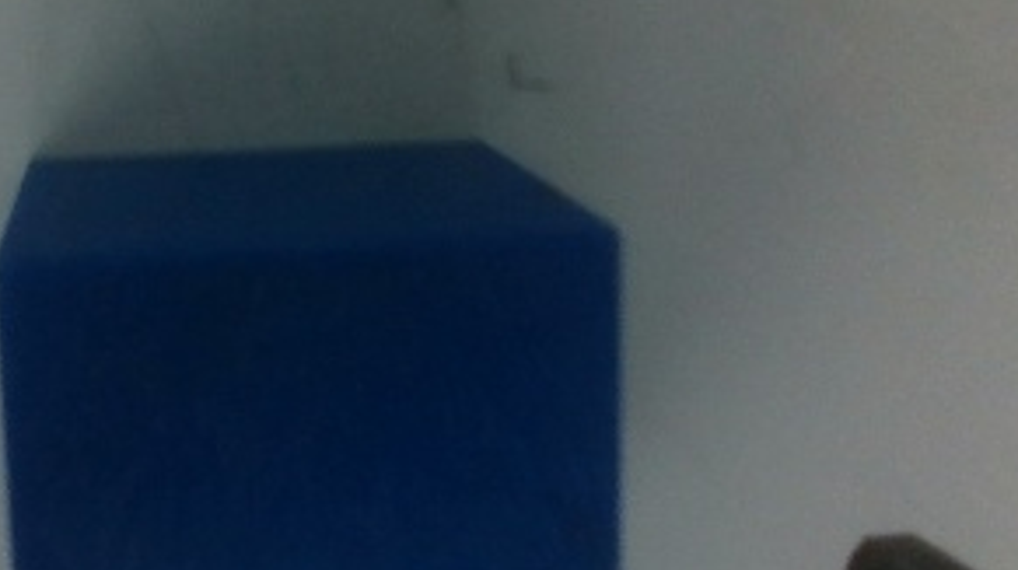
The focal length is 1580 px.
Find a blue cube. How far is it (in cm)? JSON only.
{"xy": [309, 491], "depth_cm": 11.7}
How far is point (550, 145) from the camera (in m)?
0.17
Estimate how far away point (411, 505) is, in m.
0.12
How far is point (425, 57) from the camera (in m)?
0.16
